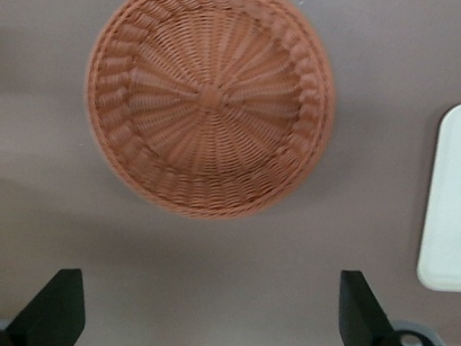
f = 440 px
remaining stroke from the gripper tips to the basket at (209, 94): 15.7 in
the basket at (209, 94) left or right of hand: left
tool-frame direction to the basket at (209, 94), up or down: up
